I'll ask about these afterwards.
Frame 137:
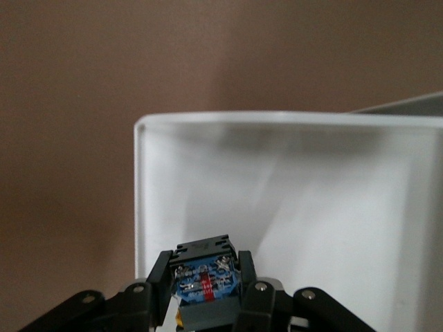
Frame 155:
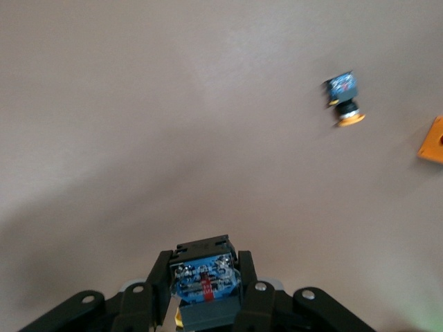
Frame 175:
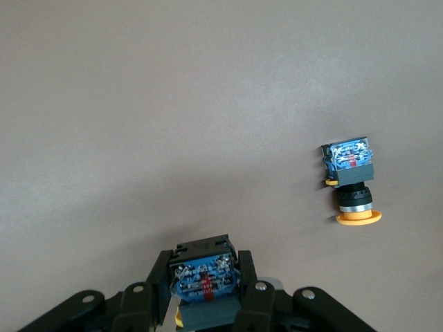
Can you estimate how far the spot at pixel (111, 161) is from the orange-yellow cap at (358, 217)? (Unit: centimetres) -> About 24.3 centimetres, straight-line.
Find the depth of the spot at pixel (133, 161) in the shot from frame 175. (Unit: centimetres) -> About 27.2 centimetres.
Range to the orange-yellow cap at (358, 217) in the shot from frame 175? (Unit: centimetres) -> Somewhere near 24.0 centimetres.
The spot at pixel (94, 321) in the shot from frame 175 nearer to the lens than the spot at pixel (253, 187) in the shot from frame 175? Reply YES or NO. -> YES
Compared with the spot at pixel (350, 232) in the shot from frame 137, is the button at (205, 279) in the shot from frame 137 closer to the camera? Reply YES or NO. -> YES
